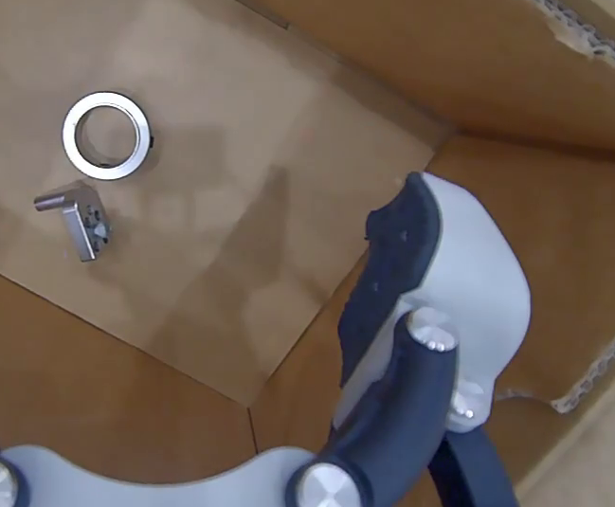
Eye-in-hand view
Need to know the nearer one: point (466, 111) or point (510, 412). point (510, 412)
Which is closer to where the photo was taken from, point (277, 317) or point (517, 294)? point (517, 294)
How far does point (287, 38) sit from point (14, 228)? 19.8 cm
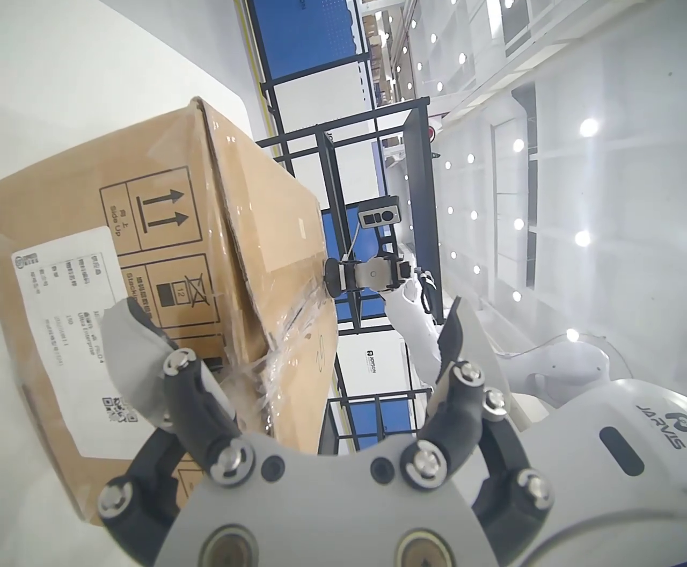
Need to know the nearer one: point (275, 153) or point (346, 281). point (346, 281)
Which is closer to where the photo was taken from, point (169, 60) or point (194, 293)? point (194, 293)
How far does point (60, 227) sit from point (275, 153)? 277.4 cm
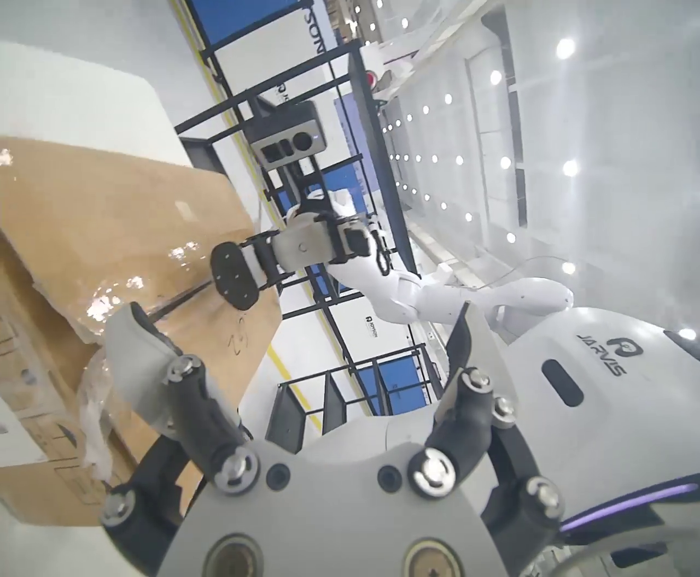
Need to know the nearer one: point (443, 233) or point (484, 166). point (484, 166)
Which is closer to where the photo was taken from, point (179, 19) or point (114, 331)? point (114, 331)
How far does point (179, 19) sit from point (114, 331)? 327.8 cm
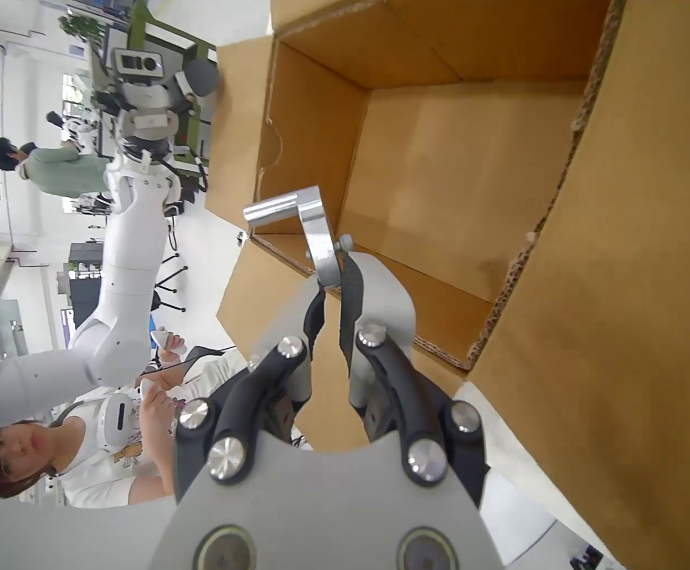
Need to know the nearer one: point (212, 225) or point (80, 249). point (212, 225)
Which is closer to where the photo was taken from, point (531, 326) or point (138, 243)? point (531, 326)
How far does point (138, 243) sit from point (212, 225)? 220.6 cm
